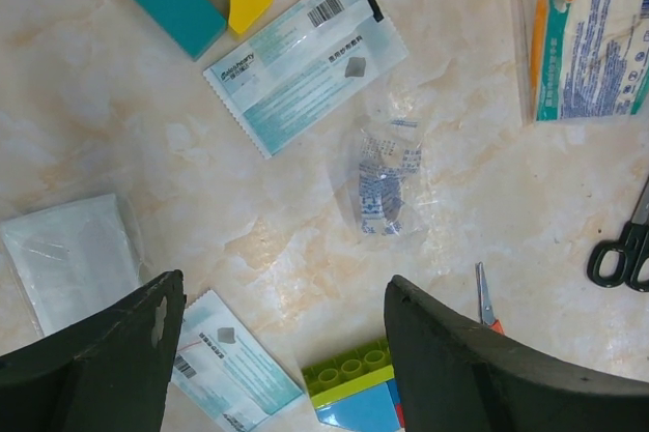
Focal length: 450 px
My fingers vs the scissors at (637, 249): how far apart, left to right? A rough figure will do. Reply in plain English. Approximately 250 mm right.
From the tips of the fingers, how far forward along the approach axis is the scissors at (637, 249)? A rough figure will do. Reply in plain English. About 109 mm.
